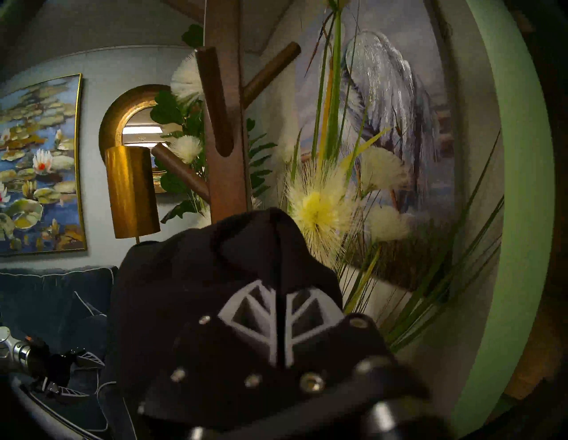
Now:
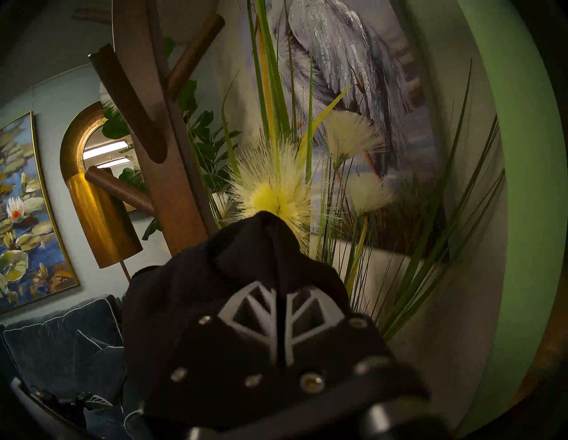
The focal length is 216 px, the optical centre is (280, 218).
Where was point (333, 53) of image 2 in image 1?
[380, 94]
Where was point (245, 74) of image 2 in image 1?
[293, 94]
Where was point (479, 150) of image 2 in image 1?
[492, 206]
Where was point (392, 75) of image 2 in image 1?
[429, 125]
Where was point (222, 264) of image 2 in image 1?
moved
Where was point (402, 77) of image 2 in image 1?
[437, 129]
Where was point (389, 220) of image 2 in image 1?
[399, 254]
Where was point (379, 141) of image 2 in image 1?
[405, 180]
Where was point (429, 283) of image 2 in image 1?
[425, 320]
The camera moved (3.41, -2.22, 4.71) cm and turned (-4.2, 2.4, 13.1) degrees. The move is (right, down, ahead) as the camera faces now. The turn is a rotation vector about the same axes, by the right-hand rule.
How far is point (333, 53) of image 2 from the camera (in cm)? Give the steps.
In image 1: (380, 94)
Lens distortion: too large to triangulate
Depth by eye ~ 50.6 cm
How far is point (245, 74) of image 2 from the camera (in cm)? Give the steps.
In image 1: (293, 94)
Lens distortion: too large to triangulate
Depth by eye ~ 97.1 cm
